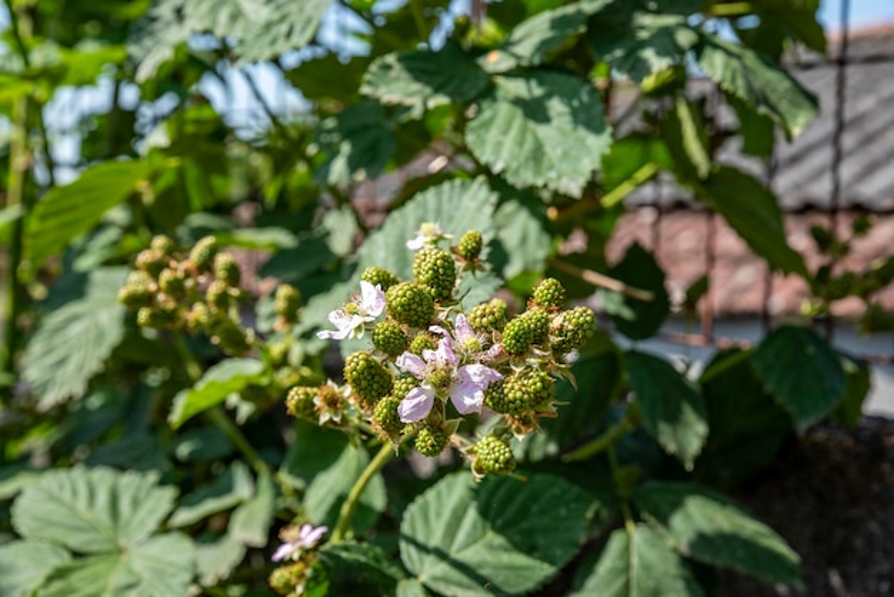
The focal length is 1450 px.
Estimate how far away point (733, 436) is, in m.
0.577
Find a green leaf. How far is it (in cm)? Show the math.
Position in the image: (717, 532)
Opposite edges: (636, 489), (800, 574)
Apparent size = √((800 − 636)² + (574 − 489)²) = 185 px
True size ≈ 6.3 cm
Depth = focal length × true size ÷ apparent size = 1450 × 6.3 ÷ 185 = 49.4 cm
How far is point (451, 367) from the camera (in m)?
0.335
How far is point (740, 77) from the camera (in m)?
0.473
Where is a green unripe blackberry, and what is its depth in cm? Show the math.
Position in the image: (367, 377)
Opposite edges: (350, 356), (383, 396)
Apparent size = √((383 − 350)² + (396 − 356)²) = 52 px
True size ≈ 1.2 cm
Depth = focal length × true size ÷ apparent size = 1450 × 1.2 ÷ 52 = 33.5 cm
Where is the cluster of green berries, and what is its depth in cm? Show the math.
Position in the image: (446, 356)
Opposite edges: (289, 393), (594, 330)
Apparent size = √((594 − 289)² + (393 − 330)²) = 311 px
True size ≈ 7.4 cm
Depth = focal length × true size ÷ apparent size = 1450 × 7.4 ÷ 311 = 34.5 cm
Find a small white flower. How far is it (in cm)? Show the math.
Position in the image: (356, 313)
Opposite edges: (320, 339), (382, 290)
Apparent size = √((382 − 320)² + (339 − 290)²) = 79 px
True size ≈ 1.9 cm
Depth = focal length × true size ÷ apparent size = 1450 × 1.9 ÷ 79 = 34.9 cm
